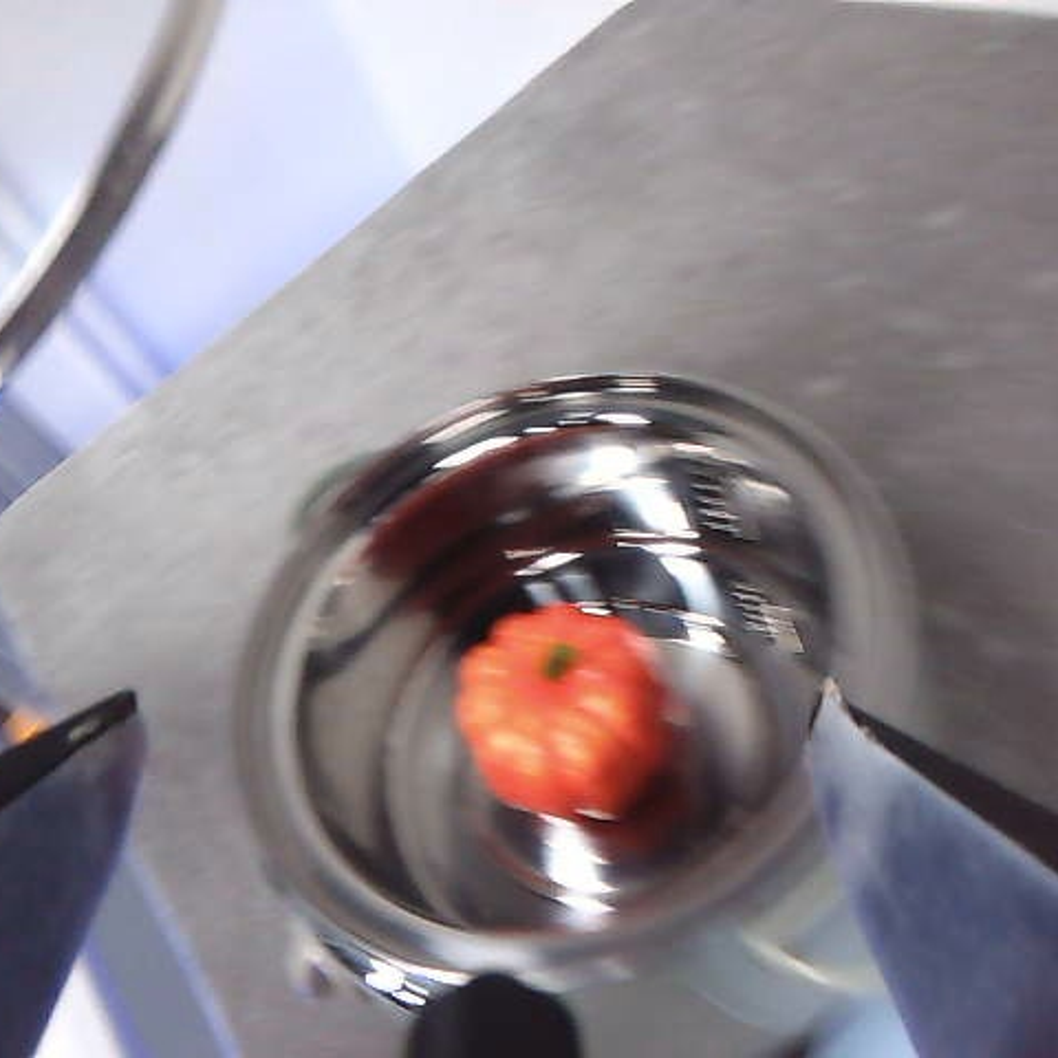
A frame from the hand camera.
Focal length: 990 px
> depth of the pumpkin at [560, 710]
350mm.
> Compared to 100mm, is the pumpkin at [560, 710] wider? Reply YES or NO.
NO.
